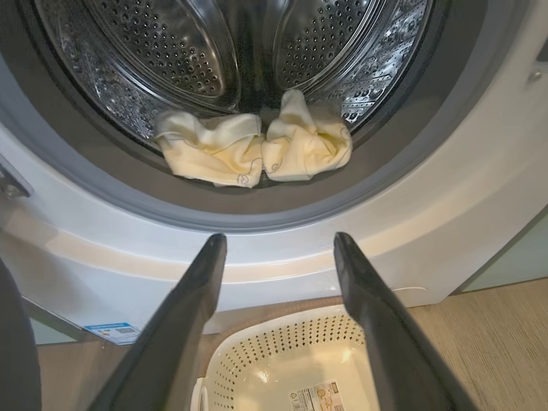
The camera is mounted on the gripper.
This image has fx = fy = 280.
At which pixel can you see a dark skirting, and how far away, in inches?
not found

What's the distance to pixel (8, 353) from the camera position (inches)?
7.6

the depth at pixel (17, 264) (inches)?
10.8

